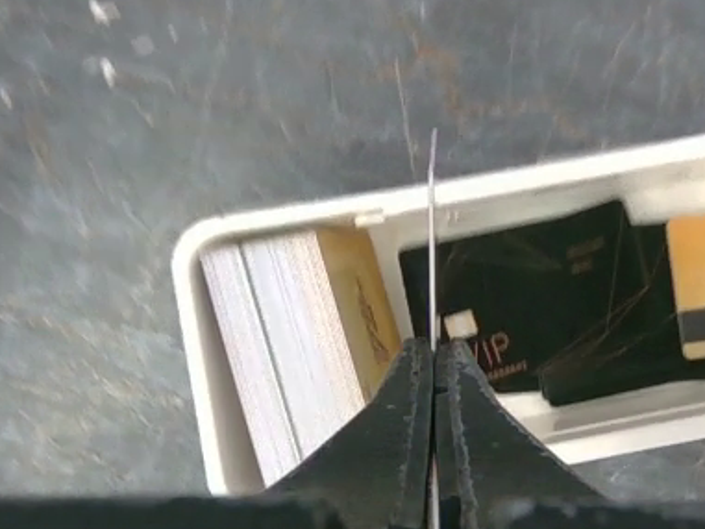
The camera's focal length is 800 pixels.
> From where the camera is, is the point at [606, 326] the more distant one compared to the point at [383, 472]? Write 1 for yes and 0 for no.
1
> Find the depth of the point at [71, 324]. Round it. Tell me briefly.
The point at [71, 324] sits 33 centimeters from the camera.
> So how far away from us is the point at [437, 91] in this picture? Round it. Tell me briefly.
The distance from the camera to the point at [437, 91] is 32 centimeters.
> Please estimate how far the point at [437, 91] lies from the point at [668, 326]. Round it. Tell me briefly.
The distance of the point at [437, 91] from the point at [668, 326] is about 13 centimeters.
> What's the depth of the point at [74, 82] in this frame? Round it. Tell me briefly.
The camera sees the point at [74, 82] at a depth of 34 centimeters.
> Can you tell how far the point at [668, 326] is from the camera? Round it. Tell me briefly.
The point at [668, 326] appears at a camera distance of 29 centimeters.
